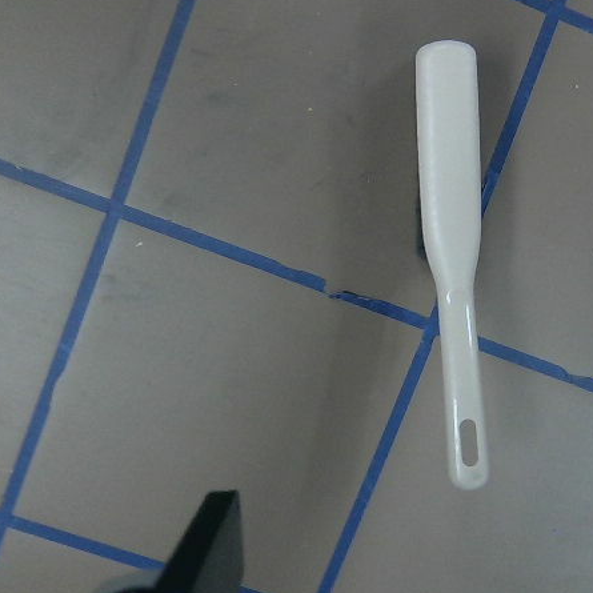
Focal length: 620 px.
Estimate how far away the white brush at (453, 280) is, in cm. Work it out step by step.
Actual size ~ 27.2 cm
Edge pixels: (444, 41), (462, 487)
Size in pixels = sqrt((462 - 444)**2 + (487 - 41)**2) = 446 px
Distance from the camera = focal length * actual size / size in pixels = 620 * 27.2 / 446 = 37.8 cm
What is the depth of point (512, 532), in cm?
47.5
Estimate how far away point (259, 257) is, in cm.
43.6
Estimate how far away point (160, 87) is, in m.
0.42
